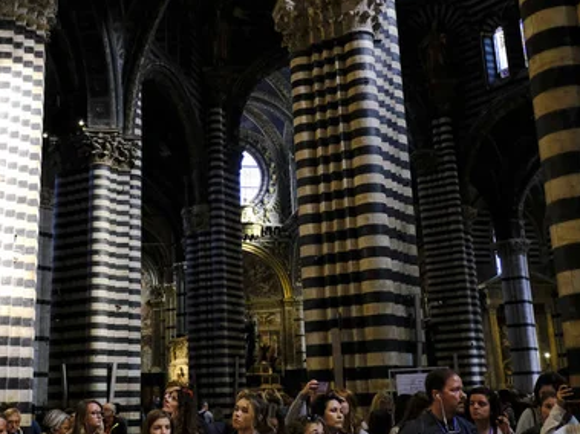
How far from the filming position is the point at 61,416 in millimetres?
8027

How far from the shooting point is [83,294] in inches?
788

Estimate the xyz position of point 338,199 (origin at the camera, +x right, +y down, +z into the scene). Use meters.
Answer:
(0.91, -0.33, 13.67)

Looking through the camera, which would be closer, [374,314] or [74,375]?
[374,314]

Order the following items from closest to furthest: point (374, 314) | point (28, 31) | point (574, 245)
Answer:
point (574, 245), point (374, 314), point (28, 31)

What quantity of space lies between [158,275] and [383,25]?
2843 cm

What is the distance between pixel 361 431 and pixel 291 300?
100ft

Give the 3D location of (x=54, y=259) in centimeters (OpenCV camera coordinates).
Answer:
(-669, 119, 2088)

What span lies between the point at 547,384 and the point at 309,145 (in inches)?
341

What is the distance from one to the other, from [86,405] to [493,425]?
2.91m

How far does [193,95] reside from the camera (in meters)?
26.8

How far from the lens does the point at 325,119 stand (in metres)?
14.2

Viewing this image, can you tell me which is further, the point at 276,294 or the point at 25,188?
the point at 276,294

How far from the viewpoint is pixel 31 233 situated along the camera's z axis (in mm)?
14218

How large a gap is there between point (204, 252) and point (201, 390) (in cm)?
474

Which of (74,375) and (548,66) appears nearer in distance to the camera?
(548,66)

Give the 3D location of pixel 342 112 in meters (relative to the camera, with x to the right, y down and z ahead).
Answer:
(0.99, -1.99, 14.02)

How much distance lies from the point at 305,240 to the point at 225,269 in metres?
12.0

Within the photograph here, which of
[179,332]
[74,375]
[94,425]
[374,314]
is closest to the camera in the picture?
[94,425]

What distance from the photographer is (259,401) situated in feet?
16.0

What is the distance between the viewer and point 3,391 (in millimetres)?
13211

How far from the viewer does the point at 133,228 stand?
21.5 m

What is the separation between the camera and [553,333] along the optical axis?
1362 inches
